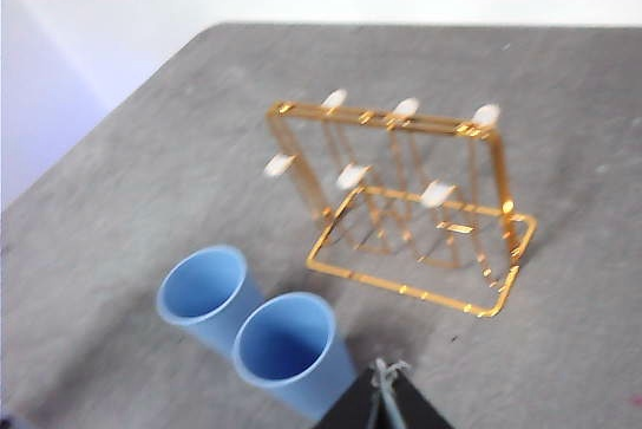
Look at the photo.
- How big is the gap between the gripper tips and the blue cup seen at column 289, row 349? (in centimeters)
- 36.4 cm
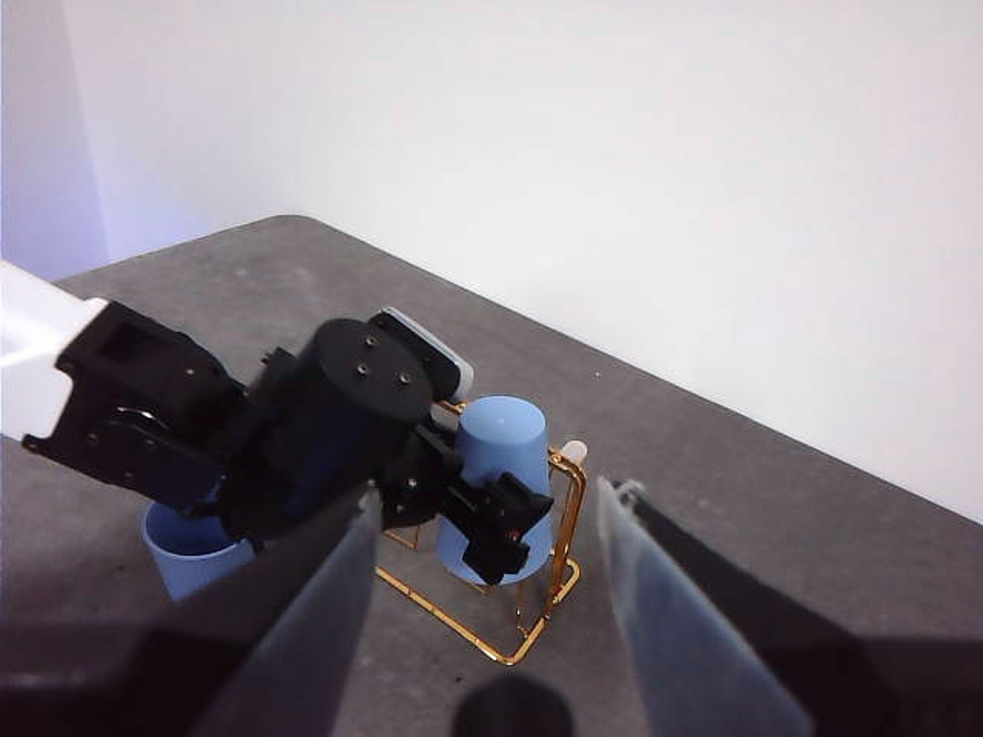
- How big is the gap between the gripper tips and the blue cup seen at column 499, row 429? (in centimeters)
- 21.9 cm
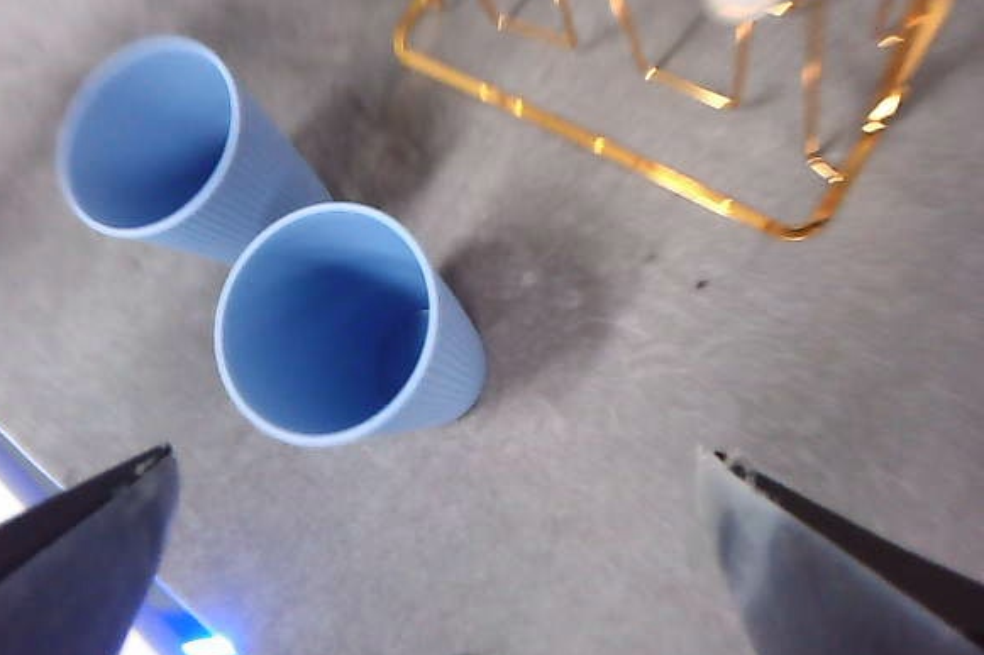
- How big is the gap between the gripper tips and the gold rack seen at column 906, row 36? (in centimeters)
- 26.0 cm
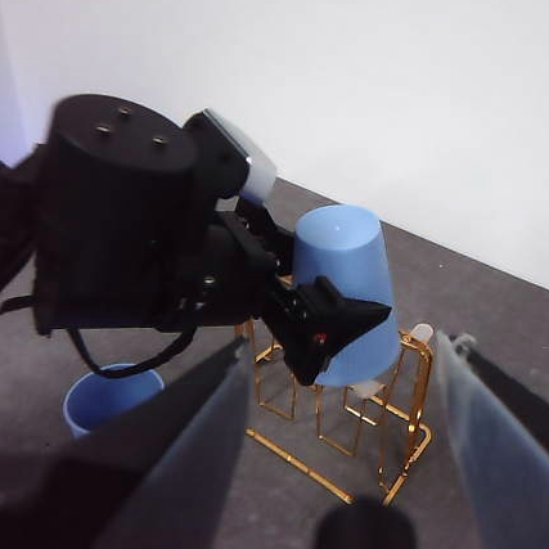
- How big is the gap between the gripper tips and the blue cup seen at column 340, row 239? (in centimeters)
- 22.7 cm
